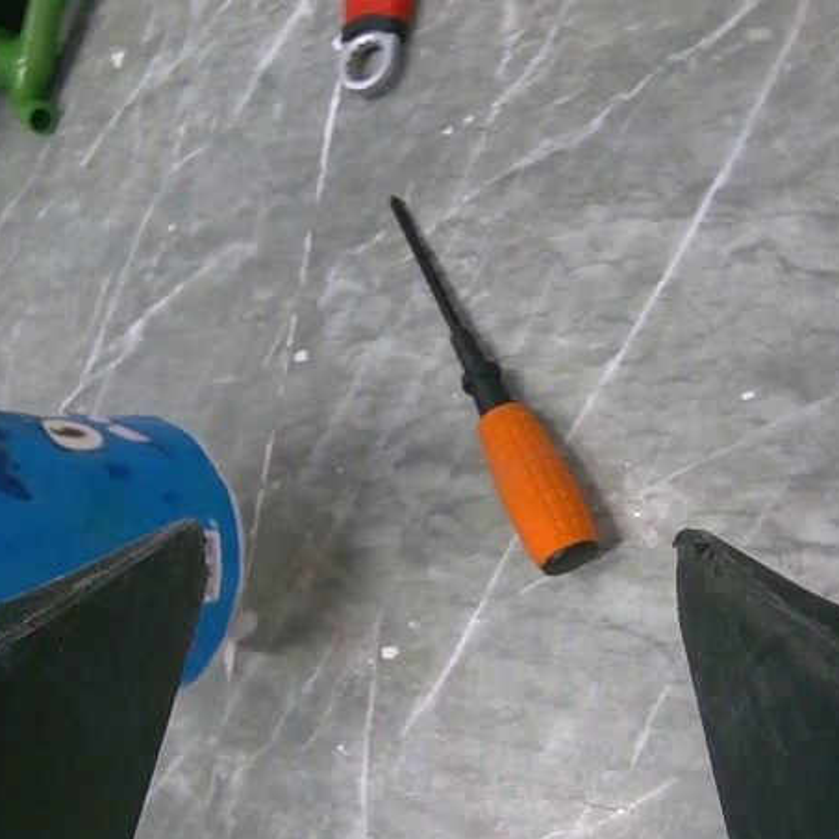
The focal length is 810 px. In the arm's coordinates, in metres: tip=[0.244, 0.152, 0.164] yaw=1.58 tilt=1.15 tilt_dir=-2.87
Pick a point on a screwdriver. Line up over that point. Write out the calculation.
Screwdriver: pixel (534, 482)
Where the gripper would land: (669, 573)
Offset right in the picture ≈ -0.039 m
Offset up in the picture ≈ 0.031 m
Picture right, in the arm's axes = (cos(yaw), sin(yaw)) = (cos(1.58), sin(1.58)) = (-0.009, 1.000)
Picture up, in the arm's axes = (-sin(yaw), cos(yaw)) = (-1.000, -0.009)
Move = offset right * picture right + offset up * picture up = -0.039 * (-0.009, 1.000) + 0.031 * (-1.000, -0.009) = (-0.031, -0.039) m
New position = tip + move = (0.244, 0.152) + (-0.031, -0.039) = (0.213, 0.113) m
Length of the move = sqrt((-0.031)^2 + (-0.039)^2) = 0.050 m
Lined up already (within 0.02 m)? 0.050 >= 0.02, so no
